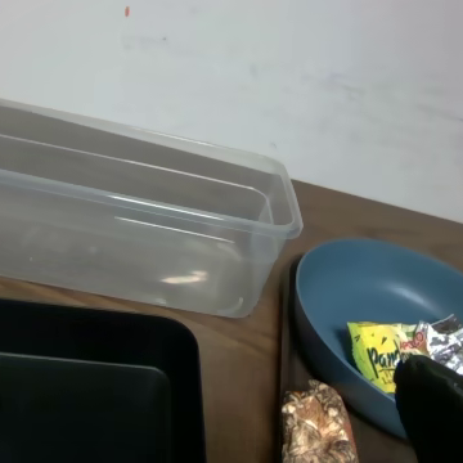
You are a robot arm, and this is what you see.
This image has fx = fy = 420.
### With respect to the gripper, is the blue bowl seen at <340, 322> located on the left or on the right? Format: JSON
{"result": "right"}

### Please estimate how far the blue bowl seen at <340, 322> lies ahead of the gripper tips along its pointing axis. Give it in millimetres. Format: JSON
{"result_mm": 221}

